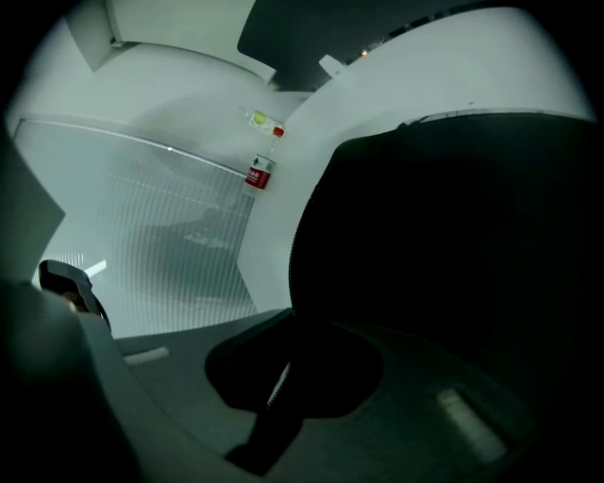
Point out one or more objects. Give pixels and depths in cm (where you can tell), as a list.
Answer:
- red-labelled bottle (259, 174): 38.9 cm
- mat (453, 246)

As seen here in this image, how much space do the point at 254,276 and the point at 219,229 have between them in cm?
28.4

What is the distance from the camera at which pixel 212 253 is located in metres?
0.50

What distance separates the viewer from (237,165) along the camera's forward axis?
0.48 meters

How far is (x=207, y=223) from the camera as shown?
0.47 meters

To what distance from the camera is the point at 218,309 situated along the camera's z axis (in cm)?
54.6

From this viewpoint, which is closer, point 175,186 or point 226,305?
point 175,186

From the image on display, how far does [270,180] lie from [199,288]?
0.50 meters

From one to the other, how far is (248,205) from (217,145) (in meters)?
0.26

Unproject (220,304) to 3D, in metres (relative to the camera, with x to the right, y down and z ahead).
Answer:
(-0.350, 0.285, 0.547)

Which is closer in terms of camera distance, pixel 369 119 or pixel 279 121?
pixel 369 119

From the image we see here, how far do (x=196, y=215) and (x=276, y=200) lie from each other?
0.35 m

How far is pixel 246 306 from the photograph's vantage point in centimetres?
60.7

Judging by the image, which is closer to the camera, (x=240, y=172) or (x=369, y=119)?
(x=369, y=119)

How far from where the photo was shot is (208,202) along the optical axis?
1.524 feet

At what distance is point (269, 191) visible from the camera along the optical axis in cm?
37.5

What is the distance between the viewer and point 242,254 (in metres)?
0.47

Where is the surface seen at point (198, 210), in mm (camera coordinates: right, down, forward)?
(-371, -104, 452)
